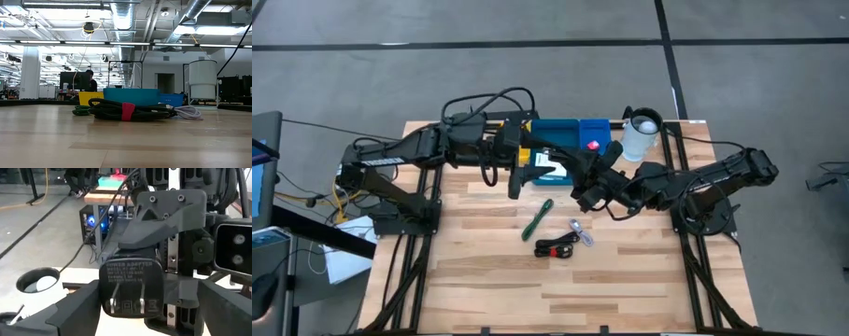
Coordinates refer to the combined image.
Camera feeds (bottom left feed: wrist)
Check: the dark power adapter at (132,286) lies to the left of the end effector? Reply YES or NO.
YES

